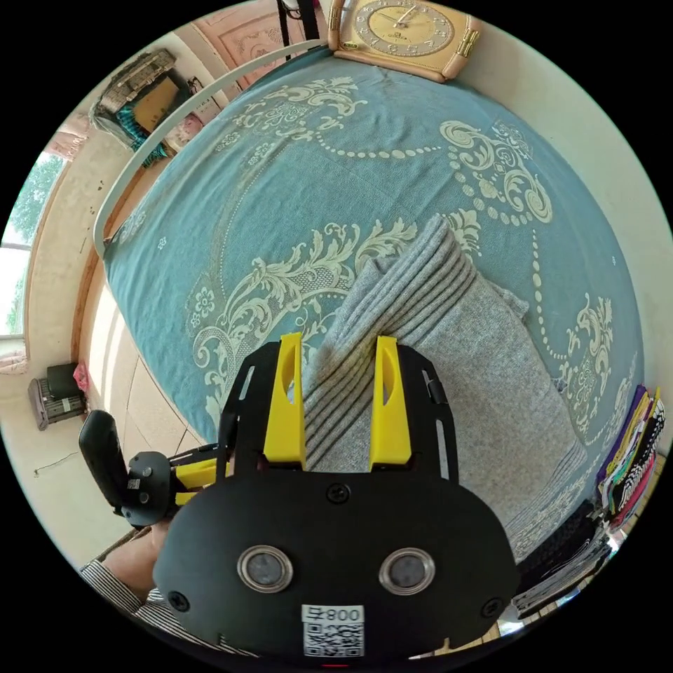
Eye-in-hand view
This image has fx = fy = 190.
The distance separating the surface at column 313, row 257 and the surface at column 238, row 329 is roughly 116 millimetres.
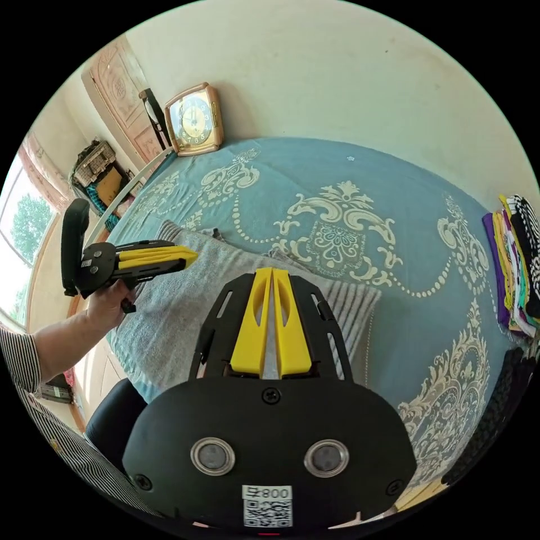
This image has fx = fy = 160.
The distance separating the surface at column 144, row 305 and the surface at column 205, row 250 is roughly 190 millimetres.
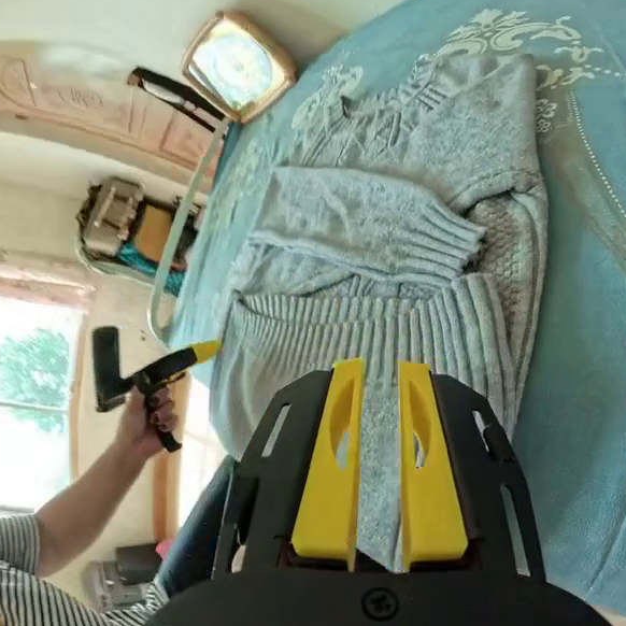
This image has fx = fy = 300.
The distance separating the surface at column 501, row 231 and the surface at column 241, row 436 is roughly 382 millimetres.
